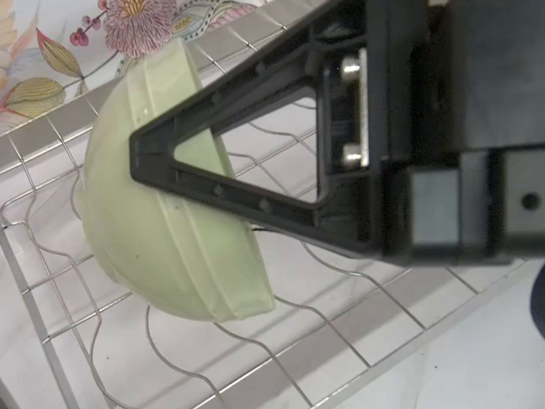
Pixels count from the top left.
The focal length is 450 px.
Is pixel (139, 155) in front of pixel (473, 374), as seen from the camera? (yes/no)
Answer:
yes
I want to know how far pixel (123, 59) is from the camera. Round it.
Answer:
51 centimeters
What distance is pixel (365, 117) from the camera at? Round it.
Answer:
12 centimeters
